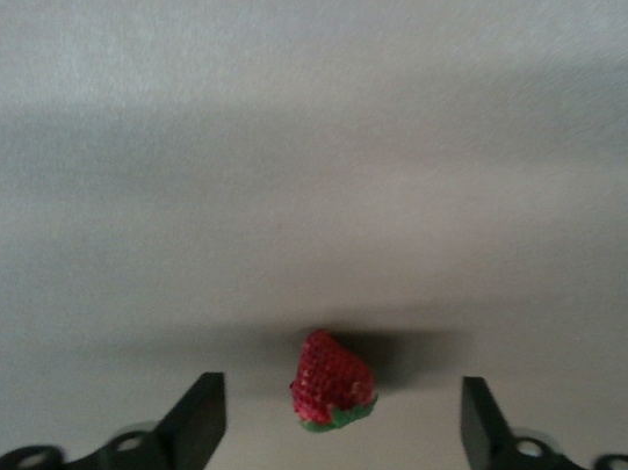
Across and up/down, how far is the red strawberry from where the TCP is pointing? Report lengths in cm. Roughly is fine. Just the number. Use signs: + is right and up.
[0, 1]
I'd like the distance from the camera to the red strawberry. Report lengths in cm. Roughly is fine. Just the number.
16
